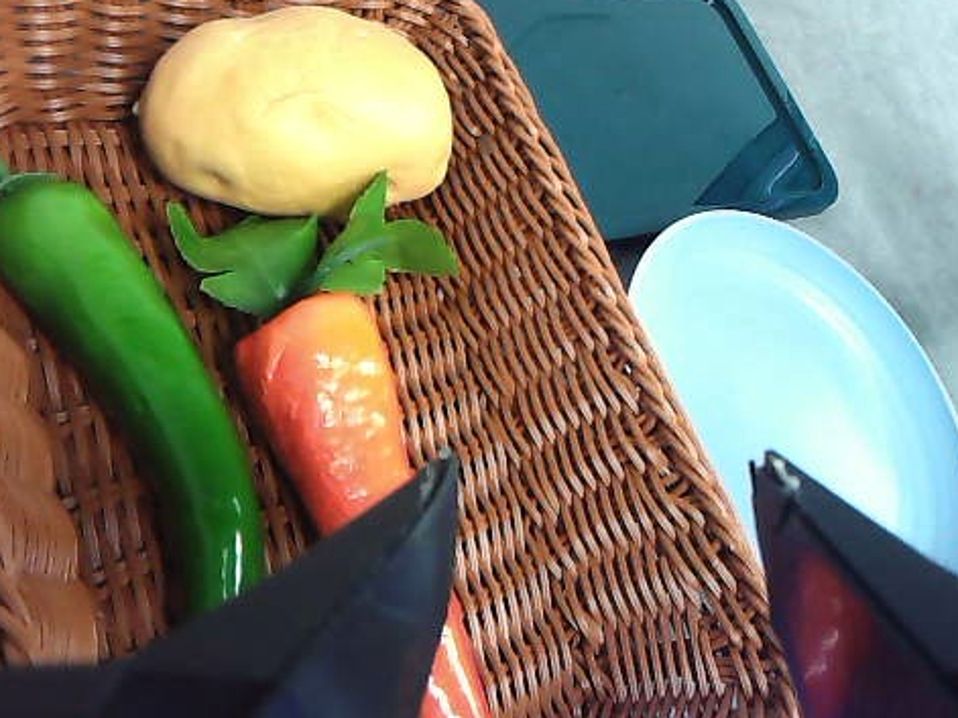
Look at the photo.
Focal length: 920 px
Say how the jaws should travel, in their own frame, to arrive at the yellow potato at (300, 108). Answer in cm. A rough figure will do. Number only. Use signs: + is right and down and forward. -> (-9, -3, 16)
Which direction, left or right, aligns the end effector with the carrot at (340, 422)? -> left
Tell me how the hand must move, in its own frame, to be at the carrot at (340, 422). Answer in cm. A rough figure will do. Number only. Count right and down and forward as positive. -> (-7, 5, 11)
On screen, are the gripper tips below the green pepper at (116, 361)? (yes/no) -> Yes.
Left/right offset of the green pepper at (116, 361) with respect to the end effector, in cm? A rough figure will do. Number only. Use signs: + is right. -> -12
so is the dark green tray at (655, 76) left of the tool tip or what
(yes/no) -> No.
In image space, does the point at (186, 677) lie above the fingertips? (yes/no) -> No.
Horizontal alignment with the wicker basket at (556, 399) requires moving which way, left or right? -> left
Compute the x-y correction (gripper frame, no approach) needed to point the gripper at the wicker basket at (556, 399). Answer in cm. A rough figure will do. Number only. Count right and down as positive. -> (-2, 7)
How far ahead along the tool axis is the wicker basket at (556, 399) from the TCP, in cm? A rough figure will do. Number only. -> 16
